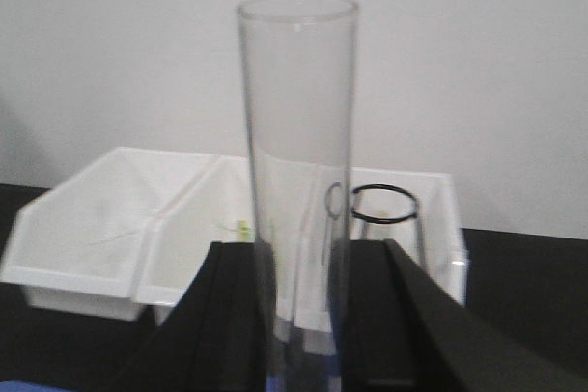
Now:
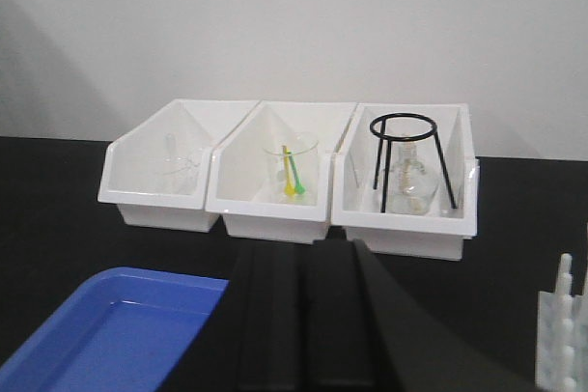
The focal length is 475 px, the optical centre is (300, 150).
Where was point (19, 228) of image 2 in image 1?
out of view
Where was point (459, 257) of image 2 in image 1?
hidden
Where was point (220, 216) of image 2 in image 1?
[149, 307]
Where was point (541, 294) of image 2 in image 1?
out of view
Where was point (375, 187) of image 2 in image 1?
hidden
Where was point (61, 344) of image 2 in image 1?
out of view
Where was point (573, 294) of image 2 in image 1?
out of view
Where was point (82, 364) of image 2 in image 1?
out of view
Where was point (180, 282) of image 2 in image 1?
out of view
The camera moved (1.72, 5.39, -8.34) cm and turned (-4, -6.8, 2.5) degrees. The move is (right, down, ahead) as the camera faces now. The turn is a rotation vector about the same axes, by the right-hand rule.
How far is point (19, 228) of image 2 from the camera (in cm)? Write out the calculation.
In image 1: out of view, so can't triangulate
Estimated depth ≈ 69.8 cm
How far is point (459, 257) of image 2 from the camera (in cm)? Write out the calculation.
In image 1: hidden, so can't triangulate
Estimated depth ≈ 53.6 cm
